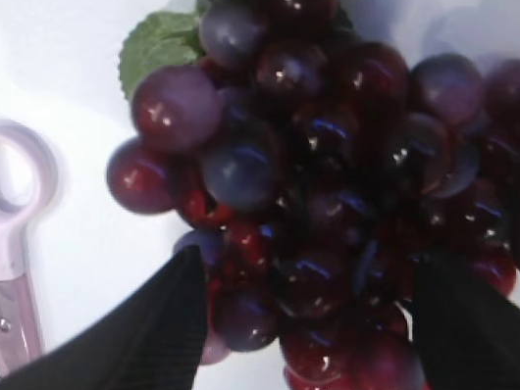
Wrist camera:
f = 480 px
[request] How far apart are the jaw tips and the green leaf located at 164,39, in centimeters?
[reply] 8.3 cm
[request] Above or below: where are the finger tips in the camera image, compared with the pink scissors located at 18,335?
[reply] above
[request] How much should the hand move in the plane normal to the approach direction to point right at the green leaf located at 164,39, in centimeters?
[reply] left 4.3 cm; up 4.4 cm
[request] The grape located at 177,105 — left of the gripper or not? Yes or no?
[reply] yes
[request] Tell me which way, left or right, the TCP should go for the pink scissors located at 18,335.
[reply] left
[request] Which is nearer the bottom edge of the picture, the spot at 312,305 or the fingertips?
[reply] the spot at 312,305
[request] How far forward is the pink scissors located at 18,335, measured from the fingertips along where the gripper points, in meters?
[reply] 0.037 m
